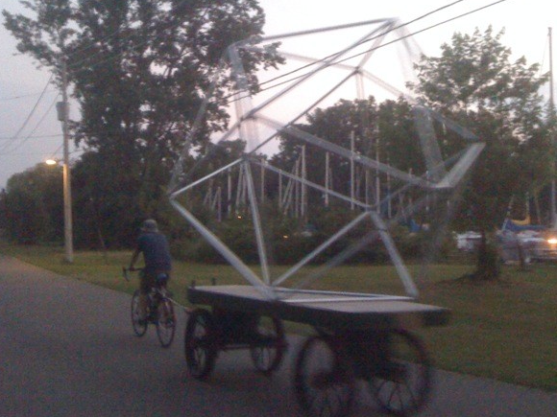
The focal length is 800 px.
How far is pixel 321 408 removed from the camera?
6.81m

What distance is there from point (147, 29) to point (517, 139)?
25.9 metres

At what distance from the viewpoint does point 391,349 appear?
272 inches

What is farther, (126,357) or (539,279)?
(539,279)

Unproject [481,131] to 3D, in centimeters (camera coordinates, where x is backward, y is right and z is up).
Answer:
(-1907, 482, 182)

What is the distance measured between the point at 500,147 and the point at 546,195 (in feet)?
134

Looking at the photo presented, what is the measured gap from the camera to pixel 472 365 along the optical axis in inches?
378

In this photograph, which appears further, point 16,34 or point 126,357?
point 16,34

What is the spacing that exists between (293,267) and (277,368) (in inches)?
56.1

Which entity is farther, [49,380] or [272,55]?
[272,55]

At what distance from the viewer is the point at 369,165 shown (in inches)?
346

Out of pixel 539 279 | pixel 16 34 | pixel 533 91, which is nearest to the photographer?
pixel 533 91

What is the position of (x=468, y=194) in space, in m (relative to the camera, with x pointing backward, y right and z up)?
(-19.09, 4.50, 0.34)

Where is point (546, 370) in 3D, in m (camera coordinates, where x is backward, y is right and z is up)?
(-9.20, 3.06, -1.85)

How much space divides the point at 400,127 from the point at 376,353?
8923 millimetres

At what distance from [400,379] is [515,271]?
21.1 m

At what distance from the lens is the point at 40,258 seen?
1586 inches

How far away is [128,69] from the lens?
40.6 meters

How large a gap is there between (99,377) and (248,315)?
190 cm

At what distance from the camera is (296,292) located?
796 centimetres

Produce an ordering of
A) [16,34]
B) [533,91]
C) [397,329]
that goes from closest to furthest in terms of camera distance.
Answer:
[397,329] → [533,91] → [16,34]

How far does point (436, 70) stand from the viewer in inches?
761

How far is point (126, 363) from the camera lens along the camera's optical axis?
32.6ft
